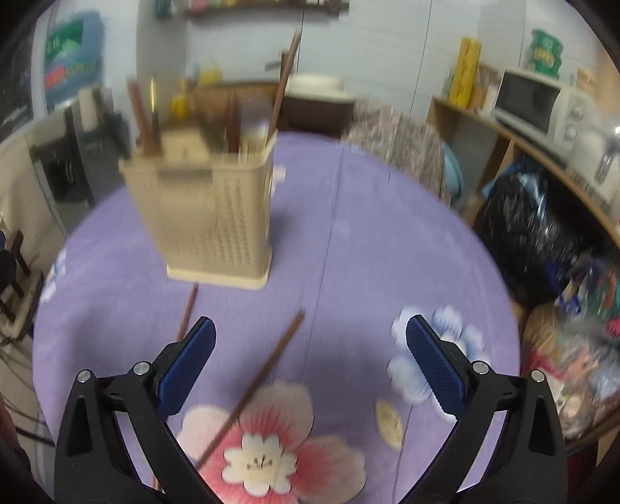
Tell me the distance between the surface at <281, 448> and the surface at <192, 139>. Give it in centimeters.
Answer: 30 cm.
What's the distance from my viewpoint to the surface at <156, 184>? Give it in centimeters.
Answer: 16 cm.
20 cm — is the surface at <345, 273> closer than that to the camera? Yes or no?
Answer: No.
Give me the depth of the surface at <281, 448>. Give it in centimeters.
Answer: 15 cm.
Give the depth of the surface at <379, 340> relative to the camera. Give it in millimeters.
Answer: 234 mm.
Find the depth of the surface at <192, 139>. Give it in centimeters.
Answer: 20 cm.
